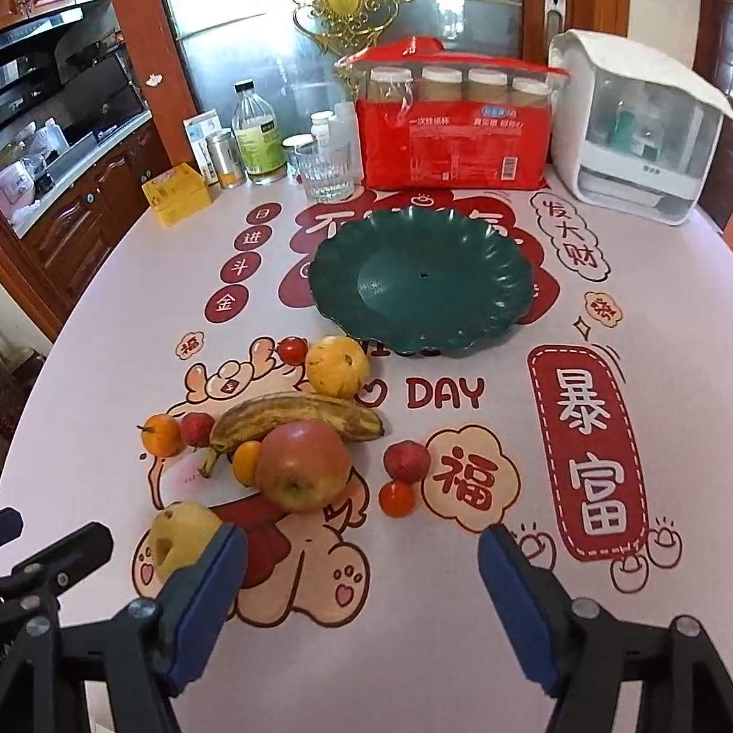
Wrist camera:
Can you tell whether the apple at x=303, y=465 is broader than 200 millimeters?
no
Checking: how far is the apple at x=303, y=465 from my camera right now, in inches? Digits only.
10.2
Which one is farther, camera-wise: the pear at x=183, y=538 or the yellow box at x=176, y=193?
yellow box
